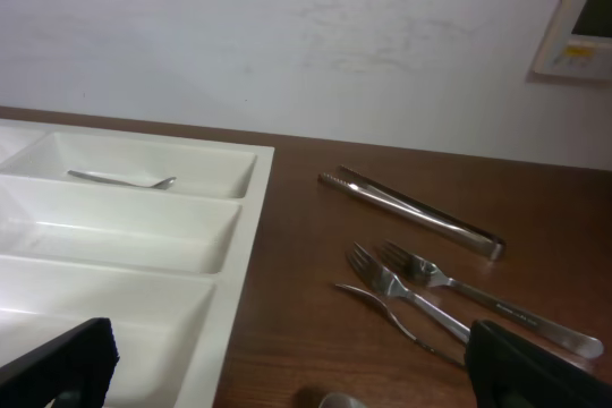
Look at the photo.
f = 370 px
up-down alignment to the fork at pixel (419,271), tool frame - Down by 13 cm
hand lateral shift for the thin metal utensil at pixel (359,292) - Right by 6 cm
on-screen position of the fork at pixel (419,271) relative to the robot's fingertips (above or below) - Above
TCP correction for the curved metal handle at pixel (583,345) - Right by 23 cm, down by 15 cm
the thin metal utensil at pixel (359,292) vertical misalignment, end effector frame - Down by 14 cm
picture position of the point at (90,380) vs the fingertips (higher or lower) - Lower
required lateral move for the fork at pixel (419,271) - Right
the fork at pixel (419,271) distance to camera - 34 cm
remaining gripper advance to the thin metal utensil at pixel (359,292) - 19 cm
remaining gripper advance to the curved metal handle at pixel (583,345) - 15 cm
